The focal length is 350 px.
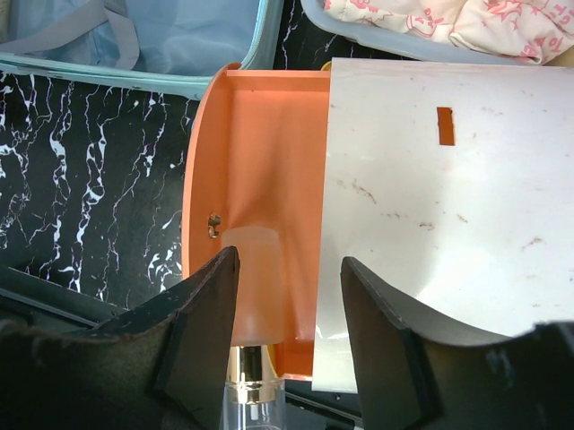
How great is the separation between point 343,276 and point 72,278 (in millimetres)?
443

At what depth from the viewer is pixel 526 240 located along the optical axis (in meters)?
0.15

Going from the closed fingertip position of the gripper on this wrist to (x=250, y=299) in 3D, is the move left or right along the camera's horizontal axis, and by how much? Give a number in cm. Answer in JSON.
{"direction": "left", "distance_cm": 2.1}

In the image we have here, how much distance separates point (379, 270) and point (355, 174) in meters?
0.05

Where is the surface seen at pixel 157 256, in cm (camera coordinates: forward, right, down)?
(44.4, -16.9, 4.8)

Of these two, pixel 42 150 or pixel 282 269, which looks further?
pixel 42 150

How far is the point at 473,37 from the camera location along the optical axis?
11.45 inches

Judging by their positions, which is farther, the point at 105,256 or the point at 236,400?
the point at 105,256

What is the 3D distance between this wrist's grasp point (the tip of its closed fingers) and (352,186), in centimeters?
4.7

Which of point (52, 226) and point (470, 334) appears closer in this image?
point (470, 334)

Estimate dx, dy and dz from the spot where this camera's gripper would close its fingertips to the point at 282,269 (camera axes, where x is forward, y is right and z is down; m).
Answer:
(0.076, -0.003, 0.013)

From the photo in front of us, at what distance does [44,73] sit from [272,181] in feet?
0.93

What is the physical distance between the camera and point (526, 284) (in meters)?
0.16

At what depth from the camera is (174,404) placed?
7.4 cm

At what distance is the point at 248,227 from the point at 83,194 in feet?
1.10

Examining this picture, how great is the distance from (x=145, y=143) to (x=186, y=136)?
55 millimetres

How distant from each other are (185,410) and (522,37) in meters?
0.35

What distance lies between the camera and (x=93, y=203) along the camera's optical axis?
1.474 feet

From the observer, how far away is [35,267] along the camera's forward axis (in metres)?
0.47

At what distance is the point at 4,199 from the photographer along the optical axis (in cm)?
46.4

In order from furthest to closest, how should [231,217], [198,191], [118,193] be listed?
[118,193], [231,217], [198,191]

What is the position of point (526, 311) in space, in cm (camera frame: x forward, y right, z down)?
(16.0, 10.8, 4.3)

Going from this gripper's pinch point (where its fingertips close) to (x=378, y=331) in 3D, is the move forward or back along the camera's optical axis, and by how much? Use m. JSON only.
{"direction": "back", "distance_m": 0.063}

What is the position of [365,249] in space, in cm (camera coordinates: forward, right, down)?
(16.2, 3.4, 1.4)

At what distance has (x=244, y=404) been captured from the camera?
0.623 feet

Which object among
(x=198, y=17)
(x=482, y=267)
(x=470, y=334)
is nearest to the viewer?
(x=470, y=334)

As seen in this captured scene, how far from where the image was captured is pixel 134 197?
1.450ft
